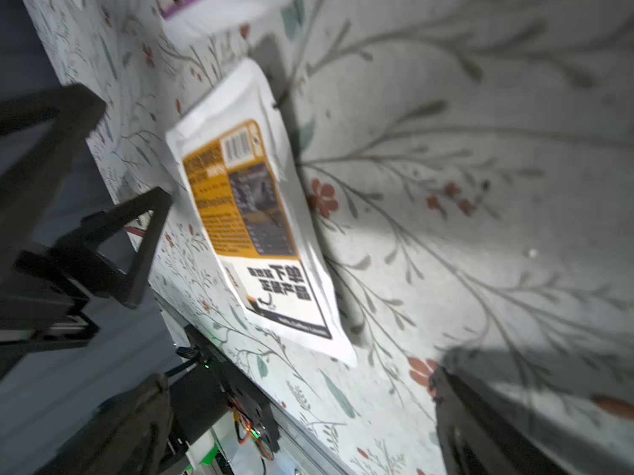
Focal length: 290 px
- depth from camera for the surface at <357, 49>
No need to be exact.
- 8 centimetres from the camera.
- distance camera the surface at <125, 404>
No need to be exact.
- The camera is 8 centimetres from the surface at <125, 404>.
- Where along the depth axis is the surface at <449, 371>, counting from the camera? No need to be exact.
- It's about 10 centimetres away.
- does the camera sit more than 6.7 centimetres from the surface at <410, 392>
(Y/N)
- Y.
- Is the surface at <150, 324> or the surface at <473, 407> the nearer one?
- The surface at <473, 407>.
- Checking: how far is the surface at <150, 324> from the surface at <125, 404>? No need to be exact.
- About 58 centimetres, straight-line.
- Please estimate how far the surface at <436, 332> lies from the surface at <473, 407>. No need to be exact.
- I get 2 centimetres.
